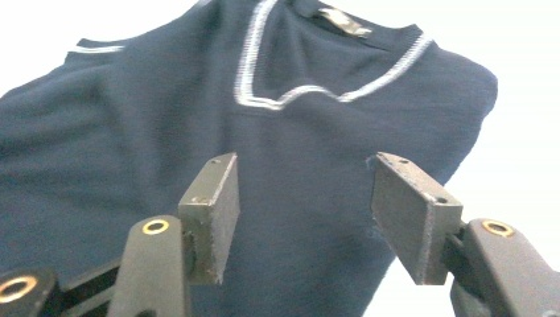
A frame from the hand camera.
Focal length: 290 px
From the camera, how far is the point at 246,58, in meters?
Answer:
I'd estimate 0.25 meters.
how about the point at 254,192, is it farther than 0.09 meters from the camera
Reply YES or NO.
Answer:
YES
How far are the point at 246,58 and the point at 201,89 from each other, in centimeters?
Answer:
The distance is about 5 centimeters.
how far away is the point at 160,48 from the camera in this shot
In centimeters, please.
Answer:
Its depth is about 27 centimeters.
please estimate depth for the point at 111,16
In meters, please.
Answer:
It's roughly 0.33 meters from the lens.
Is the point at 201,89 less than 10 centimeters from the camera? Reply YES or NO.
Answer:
NO
